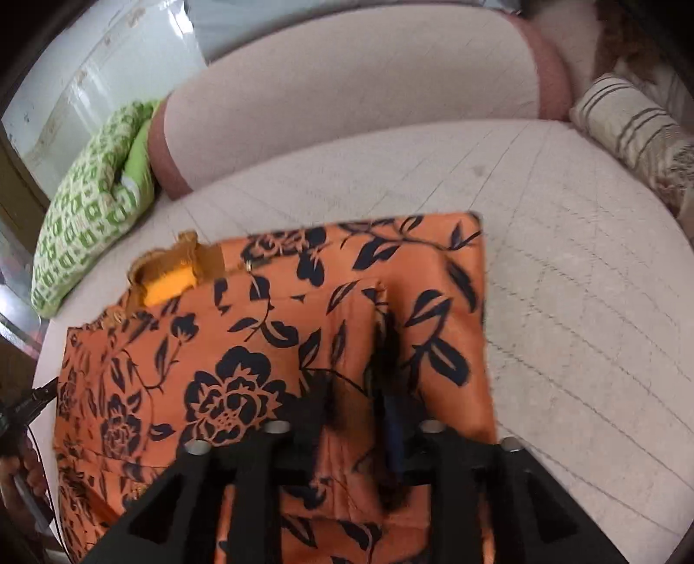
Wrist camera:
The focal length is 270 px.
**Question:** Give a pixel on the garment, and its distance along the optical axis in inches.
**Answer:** (269, 338), 5.4 in

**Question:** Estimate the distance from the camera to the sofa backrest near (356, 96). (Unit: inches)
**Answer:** about 11.5 in

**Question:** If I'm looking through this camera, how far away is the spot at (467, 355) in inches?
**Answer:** about 4.1 in

